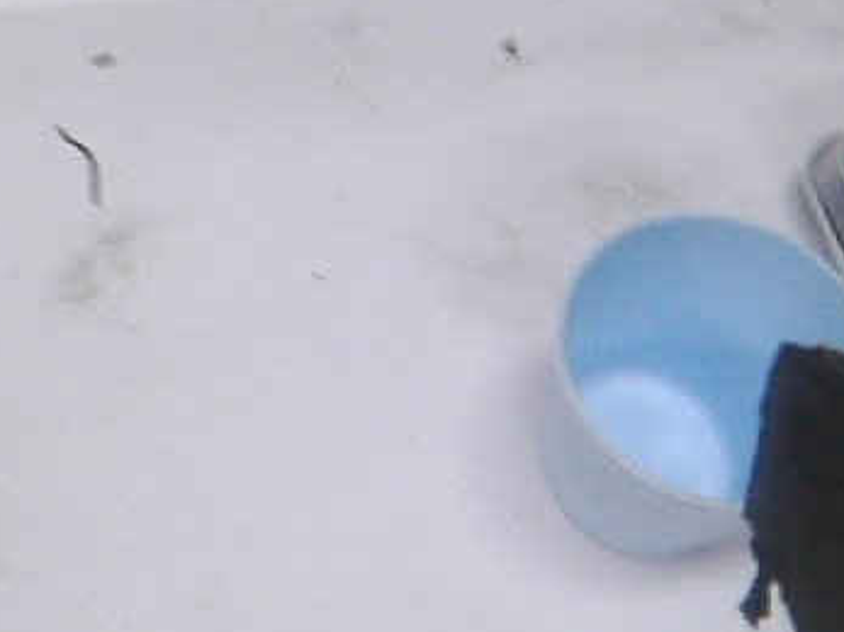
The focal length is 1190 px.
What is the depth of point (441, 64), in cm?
43.3
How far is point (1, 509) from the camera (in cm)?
33.7
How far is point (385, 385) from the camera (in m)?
0.363
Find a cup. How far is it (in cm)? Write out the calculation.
Pixel: (679, 312)
Opposite edges: (569, 516), (793, 240)
Size in pixels = sqrt((793 - 569)^2 + (516 - 240)^2) = 355 px
Actual size ≈ 9.9 cm
Distance from the camera = focal length * actual size / size in pixels = 1190 * 9.9 / 355 = 33.2 cm
